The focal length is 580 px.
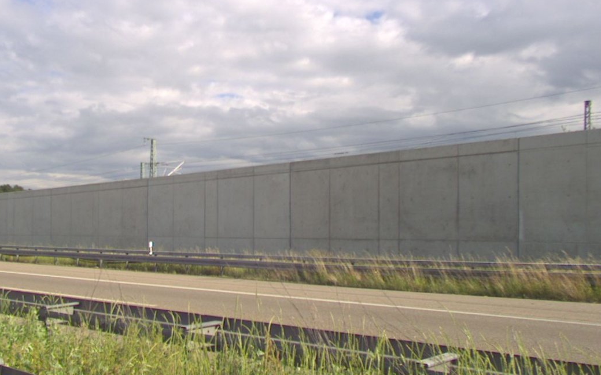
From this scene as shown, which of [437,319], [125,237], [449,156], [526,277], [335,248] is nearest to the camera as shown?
[437,319]

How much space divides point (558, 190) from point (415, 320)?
14.1m

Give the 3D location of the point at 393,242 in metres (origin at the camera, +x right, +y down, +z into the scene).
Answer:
(3.84, 2.35, 25.85)

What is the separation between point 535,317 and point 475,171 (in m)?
13.1

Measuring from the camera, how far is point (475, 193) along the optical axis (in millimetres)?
24335

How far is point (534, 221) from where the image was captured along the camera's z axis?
913 inches

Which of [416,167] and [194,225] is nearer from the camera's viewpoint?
[416,167]

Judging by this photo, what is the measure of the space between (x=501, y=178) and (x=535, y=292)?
24.9ft

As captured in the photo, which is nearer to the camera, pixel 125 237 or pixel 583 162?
pixel 583 162

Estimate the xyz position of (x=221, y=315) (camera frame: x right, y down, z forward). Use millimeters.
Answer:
(-1476, 2340, 10689)

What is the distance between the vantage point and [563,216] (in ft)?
74.8

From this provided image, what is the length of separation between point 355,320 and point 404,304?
135 inches

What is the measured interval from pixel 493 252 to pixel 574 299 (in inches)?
289

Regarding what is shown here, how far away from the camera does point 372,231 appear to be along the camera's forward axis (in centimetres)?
2633

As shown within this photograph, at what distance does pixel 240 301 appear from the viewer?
43.5 ft

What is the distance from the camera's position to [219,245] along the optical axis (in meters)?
30.7

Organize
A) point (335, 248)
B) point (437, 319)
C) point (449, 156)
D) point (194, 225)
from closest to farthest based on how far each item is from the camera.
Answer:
1. point (437, 319)
2. point (449, 156)
3. point (335, 248)
4. point (194, 225)

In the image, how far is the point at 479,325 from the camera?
1073cm

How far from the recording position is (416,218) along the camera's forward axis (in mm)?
25394

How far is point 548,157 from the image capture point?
2320 cm

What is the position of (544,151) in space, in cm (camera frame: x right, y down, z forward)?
(869, -124, 2326)

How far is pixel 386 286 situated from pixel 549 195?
774 centimetres

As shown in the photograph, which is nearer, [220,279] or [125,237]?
[220,279]
